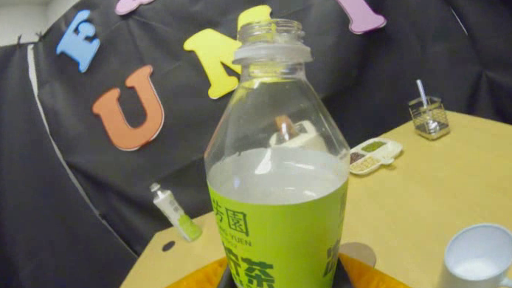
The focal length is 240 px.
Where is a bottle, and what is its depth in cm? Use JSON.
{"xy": [277, 148], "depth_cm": 8.2}
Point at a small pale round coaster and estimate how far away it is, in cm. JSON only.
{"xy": [355, 250], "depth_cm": 34.0}
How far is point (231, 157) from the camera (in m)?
0.084
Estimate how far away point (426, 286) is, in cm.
21.2
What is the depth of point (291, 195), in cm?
8.0
